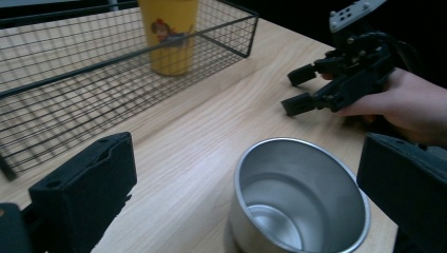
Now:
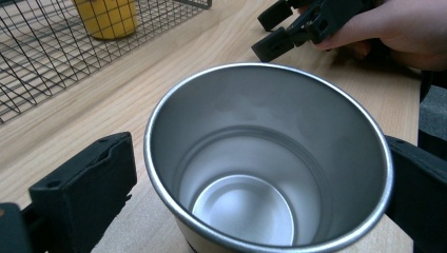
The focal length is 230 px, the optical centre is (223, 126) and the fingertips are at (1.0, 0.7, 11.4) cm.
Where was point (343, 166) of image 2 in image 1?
[340, 213]
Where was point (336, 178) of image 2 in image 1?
[335, 220]
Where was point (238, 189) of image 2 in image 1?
[264, 216]
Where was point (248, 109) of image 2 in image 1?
[283, 163]
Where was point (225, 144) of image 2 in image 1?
[261, 183]
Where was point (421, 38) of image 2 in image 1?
[413, 122]
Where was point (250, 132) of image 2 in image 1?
[282, 179]
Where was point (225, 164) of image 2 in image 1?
[258, 197]
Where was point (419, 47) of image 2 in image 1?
[411, 127]
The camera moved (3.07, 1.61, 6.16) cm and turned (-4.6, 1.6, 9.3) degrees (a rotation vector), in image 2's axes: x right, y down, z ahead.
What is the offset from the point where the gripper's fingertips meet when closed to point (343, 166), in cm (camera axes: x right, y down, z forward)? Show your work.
In image 1: (340, 213)
Lens distortion: small
With the camera's turn undone = (340, 213) rotated by (4.6, -1.6, -9.3) degrees = (340, 173)
Parallax in y = 173 - 166 = 7 px, too small to triangulate
Depth ~ 9.4 cm
Right of the camera = (x - centre x) * depth / focal length = (343 - 223) * 9.4 / 230 = 4.9 cm
Down from the camera = (y - centre y) * depth / focal length = (166 - 126) * 9.4 / 230 = 1.6 cm
Offset = (right, down, depth) - fingertips = (4.9, 1.6, 9.4) - (1.0, 0.7, 11.4) = (3.9, 0.9, -2.0) cm
Is that point where the fingertips would close? maybe
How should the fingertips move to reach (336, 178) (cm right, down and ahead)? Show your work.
In image 1: (335, 220)
Lens distortion: small
With the camera's turn undone = (335, 220) rotated by (4.6, -1.6, -9.3) degrees = (336, 180)
Parallax in y = 180 - 178 = 2 px, too small to triangulate
Depth ~ 9.8 cm
Right of the camera = (x - centre x) * depth / focal length = (336 - 223) * 9.8 / 230 = 4.8 cm
Down from the camera = (y - centre y) * depth / focal length = (178 - 126) * 9.8 / 230 = 2.2 cm
Offset = (right, down, depth) - fingertips = (4.8, 2.2, 9.8) - (1.0, 0.7, 11.4) = (3.8, 1.5, -1.6) cm
Is that point where the fingertips would close? maybe
